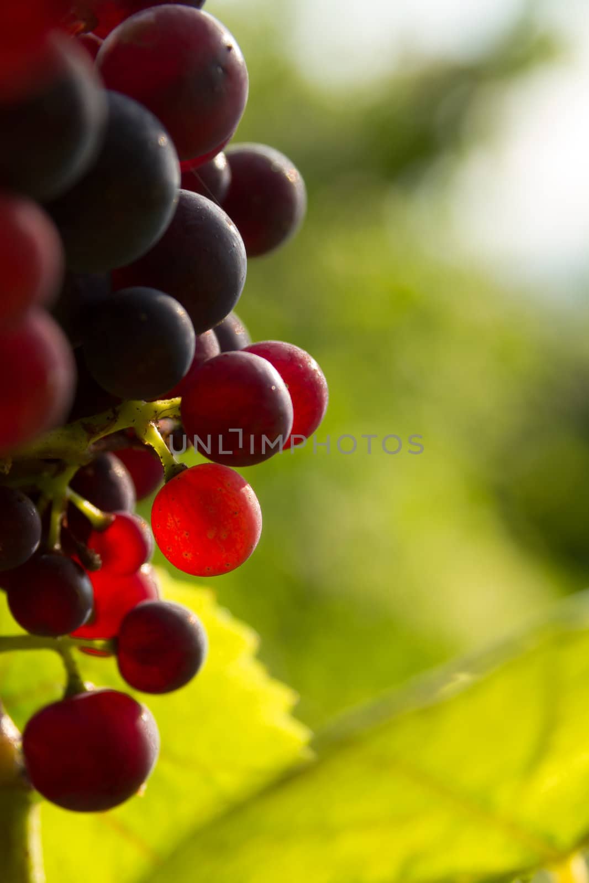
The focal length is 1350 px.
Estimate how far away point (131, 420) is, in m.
0.141
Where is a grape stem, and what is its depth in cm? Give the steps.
Location: (95, 430)
Edge pixels: (12, 460), (179, 402)
Size in pixels = sqrt((179 - 12)^2 + (460 - 402)^2) = 177 px
True size: about 1.9 cm
Depth = focal length * true size / size in pixels = 1350 * 1.9 / 177 = 14.5 cm
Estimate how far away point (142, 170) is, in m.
0.121
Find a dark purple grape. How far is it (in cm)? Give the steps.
Location: (120, 192)
Edge pixels: (88, 272), (150, 113)
Size in pixels = sqrt((150 - 88)^2 + (272 - 113)^2) = 171 px
True size: about 1.5 cm
Depth = focal length * true size / size in pixels = 1350 * 1.5 / 171 = 11.8 cm
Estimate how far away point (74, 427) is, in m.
0.142
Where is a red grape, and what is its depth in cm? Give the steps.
Location: (179, 74)
Edge pixels: (126, 20), (234, 129)
Size in pixels = sqrt((234 - 126)^2 + (129 - 20)^2) = 153 px
True size: about 1.5 cm
Depth = focal length * true size / size in pixels = 1350 * 1.5 / 153 = 13.2 cm
